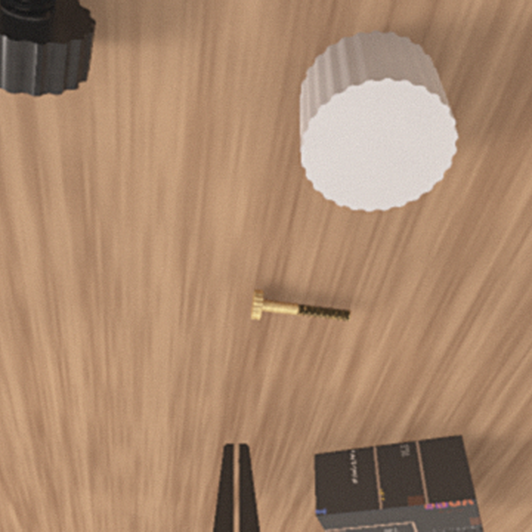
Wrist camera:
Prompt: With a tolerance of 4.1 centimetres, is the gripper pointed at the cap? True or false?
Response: False

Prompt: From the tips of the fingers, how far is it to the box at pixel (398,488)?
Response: Roughly 13 centimetres

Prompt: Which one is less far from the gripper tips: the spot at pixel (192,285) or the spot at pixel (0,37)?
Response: The spot at pixel (192,285)

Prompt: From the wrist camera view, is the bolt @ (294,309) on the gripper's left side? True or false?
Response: False

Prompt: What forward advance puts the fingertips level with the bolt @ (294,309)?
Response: Roughly 6 centimetres

